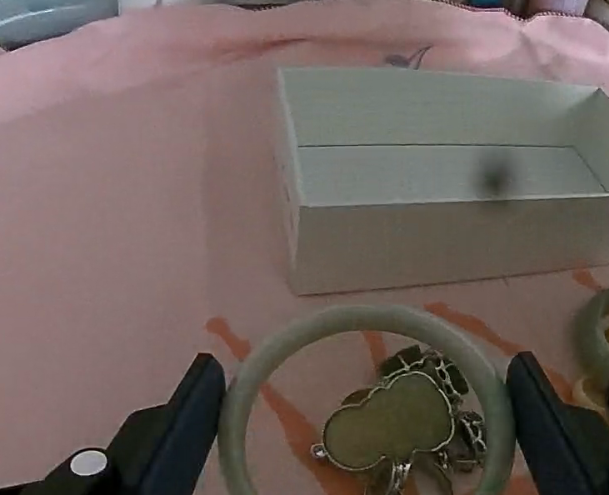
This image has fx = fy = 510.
The open white box at x=482, y=239 sits 18.8 cm from the camera.
The additional distance from the camera to the pink cloth at x=32, y=247, beyond the pale gourd-shaped pendant at x=391, y=427, is 4.4 cm.
Of point x=522, y=25 and point x=159, y=161, the one sitting further away is point x=522, y=25.
